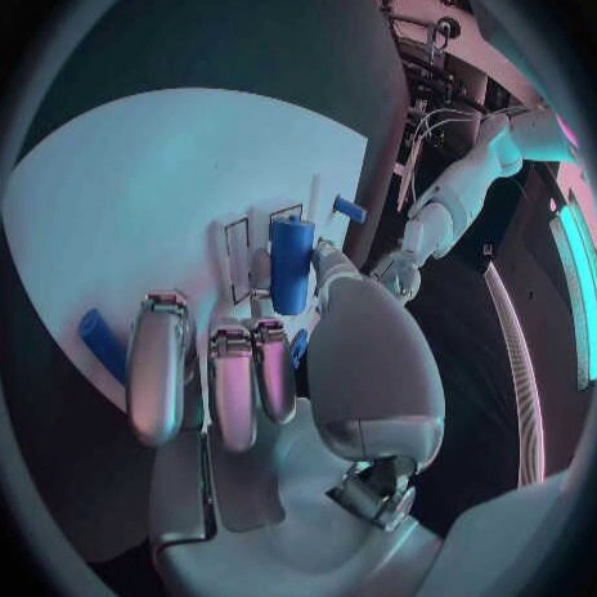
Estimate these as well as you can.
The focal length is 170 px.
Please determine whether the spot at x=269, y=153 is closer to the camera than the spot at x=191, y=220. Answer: no
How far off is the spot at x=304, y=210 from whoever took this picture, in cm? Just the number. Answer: 18.3
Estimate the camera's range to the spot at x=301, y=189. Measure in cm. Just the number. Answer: 16.5
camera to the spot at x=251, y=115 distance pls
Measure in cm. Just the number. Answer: 8.9
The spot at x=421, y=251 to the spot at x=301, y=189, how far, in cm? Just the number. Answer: 27.6
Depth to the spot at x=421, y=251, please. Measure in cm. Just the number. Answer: 29.4
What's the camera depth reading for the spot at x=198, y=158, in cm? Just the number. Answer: 7.7
